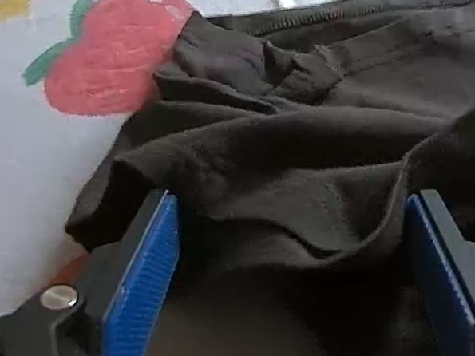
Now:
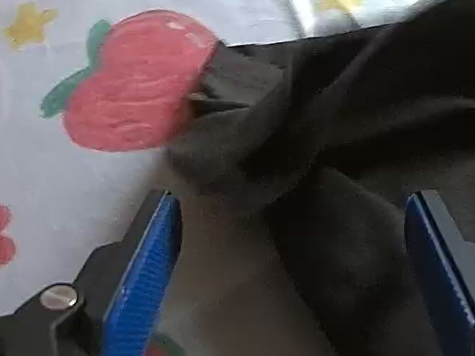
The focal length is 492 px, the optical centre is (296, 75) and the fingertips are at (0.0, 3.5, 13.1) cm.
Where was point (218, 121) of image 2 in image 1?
[194, 91]
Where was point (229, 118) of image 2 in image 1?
[206, 87]
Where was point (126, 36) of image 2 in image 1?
[107, 8]
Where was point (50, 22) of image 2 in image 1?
out of view
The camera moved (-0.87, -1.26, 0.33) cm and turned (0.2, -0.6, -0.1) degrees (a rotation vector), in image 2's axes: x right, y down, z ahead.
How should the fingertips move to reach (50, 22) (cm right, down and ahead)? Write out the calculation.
Same point in image 1: out of view, so can't triangulate
Estimated depth ≈ 22.2 cm
Right of the camera ≈ -12.2 cm
Down from the camera ≈ -2.6 cm
From the fingertips = (right, down, depth) - fingertips = (-12.2, -2.6, 22.2) - (0.0, 3.5, 13.1) = (-12.2, -6.1, 9.1) cm
Would the fingertips close on that exact spot? no
